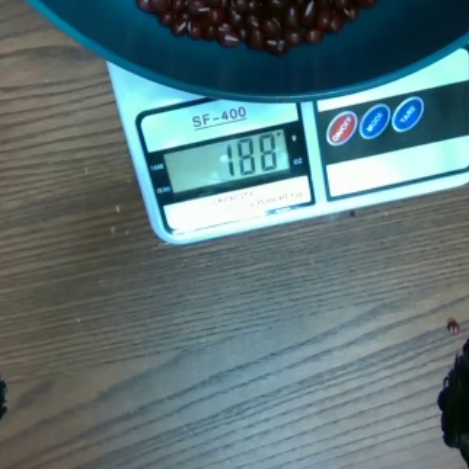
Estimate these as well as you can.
the display @ (249, 156) - width	0.017 metres
the display @ (249, 156) long side	0.052 metres
